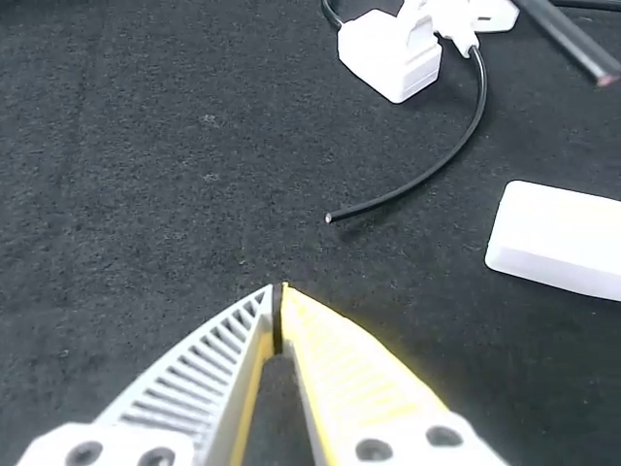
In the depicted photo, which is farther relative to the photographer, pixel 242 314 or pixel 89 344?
pixel 89 344

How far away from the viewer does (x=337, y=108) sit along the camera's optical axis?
0.701 feet

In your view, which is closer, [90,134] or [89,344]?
[89,344]

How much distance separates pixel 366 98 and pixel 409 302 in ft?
0.359

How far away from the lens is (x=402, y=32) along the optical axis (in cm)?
19.1

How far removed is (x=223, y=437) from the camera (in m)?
0.083

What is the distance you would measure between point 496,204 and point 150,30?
219 mm

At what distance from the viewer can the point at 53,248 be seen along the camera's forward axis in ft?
0.583

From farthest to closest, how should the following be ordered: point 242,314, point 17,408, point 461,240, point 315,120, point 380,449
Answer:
point 315,120 > point 461,240 > point 17,408 > point 242,314 > point 380,449

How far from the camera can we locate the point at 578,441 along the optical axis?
128mm

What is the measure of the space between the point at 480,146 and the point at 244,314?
0.449 feet

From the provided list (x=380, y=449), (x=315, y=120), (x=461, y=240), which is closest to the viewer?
(x=380, y=449)

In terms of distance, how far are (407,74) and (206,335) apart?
0.499 feet

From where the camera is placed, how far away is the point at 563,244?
14.2cm

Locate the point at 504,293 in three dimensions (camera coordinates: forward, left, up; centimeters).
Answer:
(15.6, -7.2, -2.3)

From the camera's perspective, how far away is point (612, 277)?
13.8 centimetres

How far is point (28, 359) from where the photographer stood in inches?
5.95

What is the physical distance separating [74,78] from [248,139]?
0.376 feet

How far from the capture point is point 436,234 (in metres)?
0.171

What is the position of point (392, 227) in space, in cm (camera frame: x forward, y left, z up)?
(17.3, -3.7, 0.0)

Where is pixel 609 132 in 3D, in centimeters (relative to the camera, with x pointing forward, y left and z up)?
(19.6, -13.8, 4.3)

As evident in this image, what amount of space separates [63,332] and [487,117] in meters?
0.198

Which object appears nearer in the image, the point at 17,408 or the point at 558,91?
the point at 17,408
